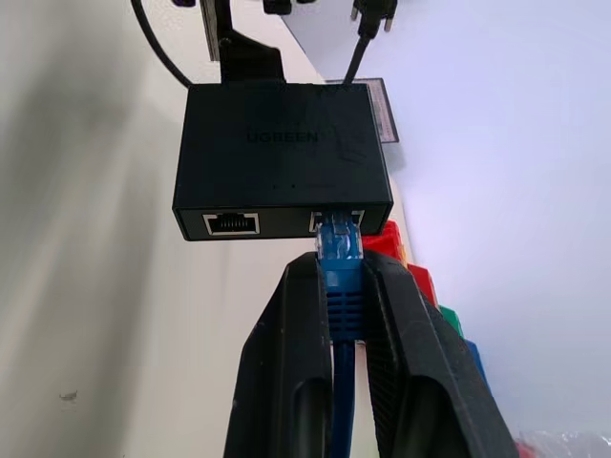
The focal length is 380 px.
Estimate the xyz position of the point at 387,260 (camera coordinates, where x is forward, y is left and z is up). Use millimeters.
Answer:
(93, -21, -8)

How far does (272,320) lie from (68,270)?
0.143 m

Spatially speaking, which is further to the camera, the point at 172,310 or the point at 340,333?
the point at 172,310

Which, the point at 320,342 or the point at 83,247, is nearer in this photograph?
the point at 320,342

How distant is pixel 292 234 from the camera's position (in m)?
0.115

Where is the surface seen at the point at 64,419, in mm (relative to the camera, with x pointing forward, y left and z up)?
(150, 95, -77)

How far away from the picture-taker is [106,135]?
0.222m

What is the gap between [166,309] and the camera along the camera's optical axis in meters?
0.217

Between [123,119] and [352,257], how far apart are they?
20.4cm

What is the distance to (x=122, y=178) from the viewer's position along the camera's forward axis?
221 mm

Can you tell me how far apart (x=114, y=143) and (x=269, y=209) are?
16.6 centimetres

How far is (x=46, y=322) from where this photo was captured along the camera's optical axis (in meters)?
0.156

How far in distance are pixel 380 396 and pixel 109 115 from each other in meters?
0.230

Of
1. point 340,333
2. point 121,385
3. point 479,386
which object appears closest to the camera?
point 479,386

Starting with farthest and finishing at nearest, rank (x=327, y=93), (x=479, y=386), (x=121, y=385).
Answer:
1. (x=121, y=385)
2. (x=327, y=93)
3. (x=479, y=386)

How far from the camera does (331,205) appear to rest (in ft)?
0.338

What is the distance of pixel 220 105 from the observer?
4.74 inches

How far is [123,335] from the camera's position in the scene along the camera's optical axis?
187mm

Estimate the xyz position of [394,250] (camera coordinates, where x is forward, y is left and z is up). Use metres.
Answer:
(0.451, -0.113, -0.026)

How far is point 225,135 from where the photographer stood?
0.375 feet

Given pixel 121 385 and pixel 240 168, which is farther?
pixel 121 385

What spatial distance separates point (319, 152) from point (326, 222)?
23 millimetres

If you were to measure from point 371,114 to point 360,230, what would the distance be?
0.038 m
